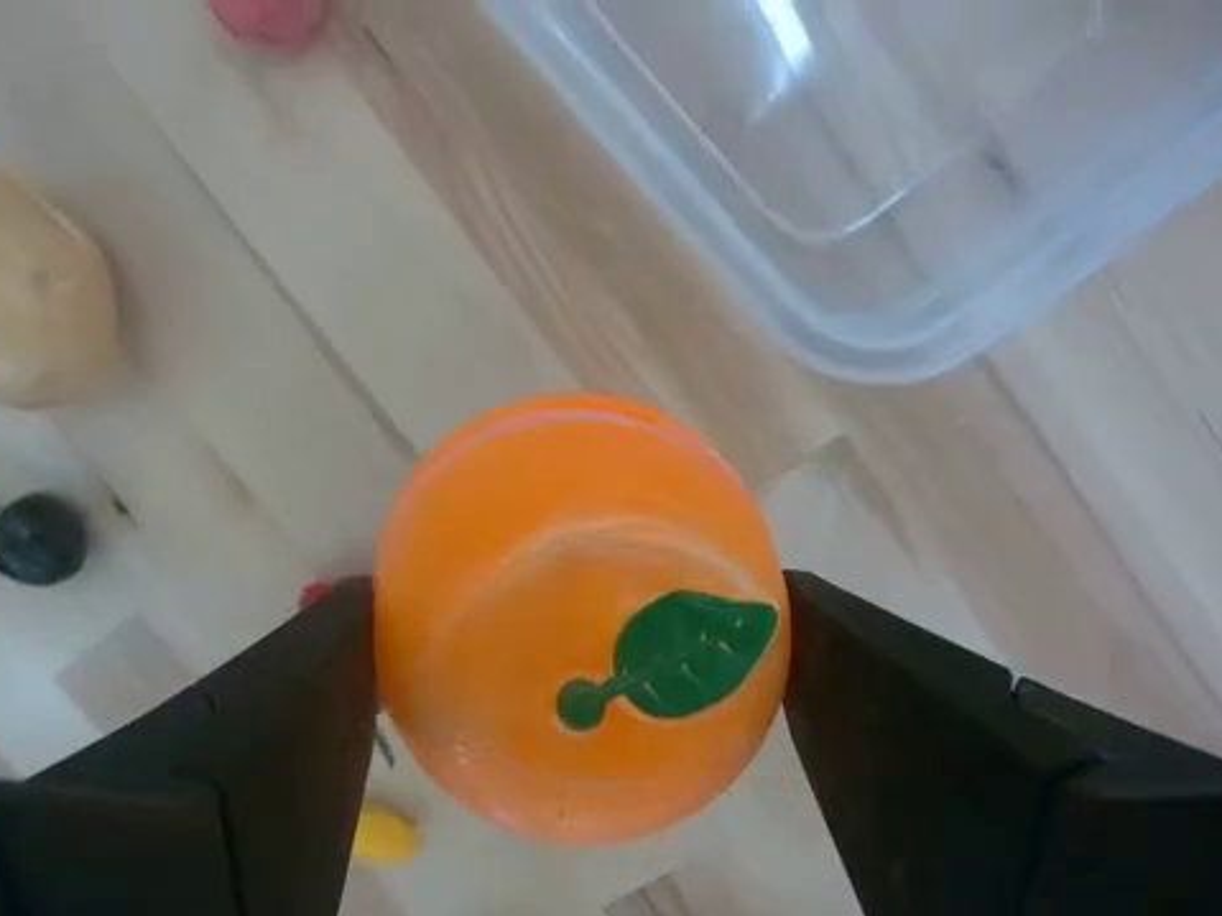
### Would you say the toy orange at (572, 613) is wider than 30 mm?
Yes.

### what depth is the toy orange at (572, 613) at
86 mm.

